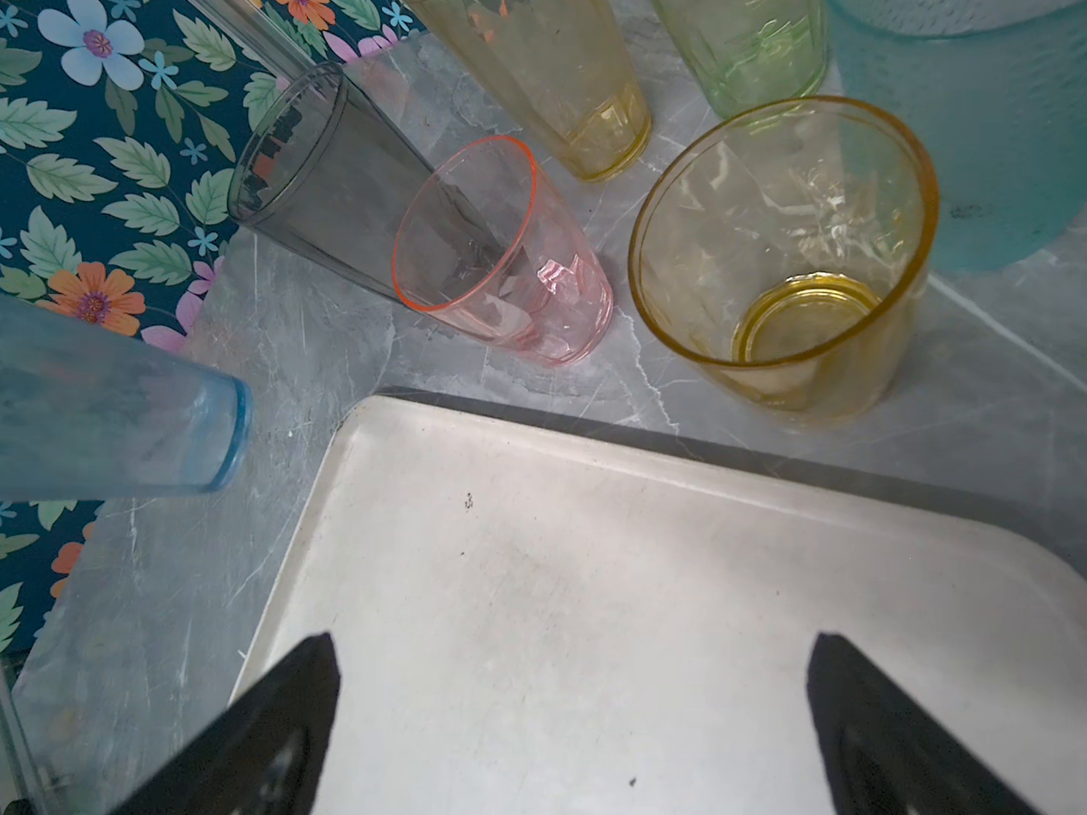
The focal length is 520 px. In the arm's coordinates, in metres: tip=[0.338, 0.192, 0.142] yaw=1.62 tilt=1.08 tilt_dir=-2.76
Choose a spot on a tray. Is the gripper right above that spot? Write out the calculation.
Tray: at (572, 601)
Going straight down, the gripper lands at: (748, 669)
Offset right in the image ~ -0.072 m
Offset up in the image ~ 0.026 m
Image right, in the arm's axes = (cos(yaw), sin(yaw)) = (cos(1.62), sin(1.62)) = (-0.049, 0.999)
Image up, in the arm's axes = (-sin(yaw), cos(yaw)) = (-0.999, -0.049)
Move = offset right * image right + offset up * image up = -0.072 * (-0.049, 0.999) + 0.026 * (-0.999, -0.049) = (-0.022, -0.073) m
Target = tip + move = (0.338, 0.192) + (-0.022, -0.073) = (0.316, 0.119) m
Distance to move = sqrt((-0.022)**2 + (-0.073)**2) = 0.076 m
Lined up (within 0.02 m)? 0.076 >= 0.02, so no
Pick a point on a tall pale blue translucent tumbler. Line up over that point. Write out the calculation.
Tall pale blue translucent tumbler: at (964, 59)
Going straight down, the gripper lands at: (748, 669)
Offset right in the image ~ 0.096 m
Offset up in the image ~ 0.106 m
Image right, in the arm's axes = (cos(yaw), sin(yaw)) = (cos(1.62), sin(1.62)) = (-0.049, 0.999)
Image up, in the arm's axes = (-sin(yaw), cos(yaw)) = (-0.999, -0.049)
Move = offset right * image right + offset up * image up = 0.096 * (-0.049, 0.999) + 0.106 * (-0.999, -0.049) = (-0.111, 0.091) m
Target = tip + move = (0.338, 0.192) + (-0.111, 0.091) = (0.227, 0.283) m
Distance to move = sqrt((-0.111)**2 + 0.091**2) = 0.144 m
Lined up before the move (within 0.02 m)? 0.144 >= 0.02, so no
